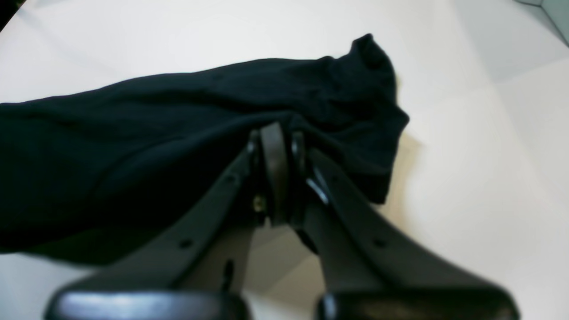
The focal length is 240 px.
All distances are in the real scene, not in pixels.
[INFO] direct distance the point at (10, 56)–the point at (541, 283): 71cm
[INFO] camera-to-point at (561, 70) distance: 28cm
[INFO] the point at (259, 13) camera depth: 38cm
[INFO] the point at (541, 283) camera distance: 18cm
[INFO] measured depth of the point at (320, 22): 36cm
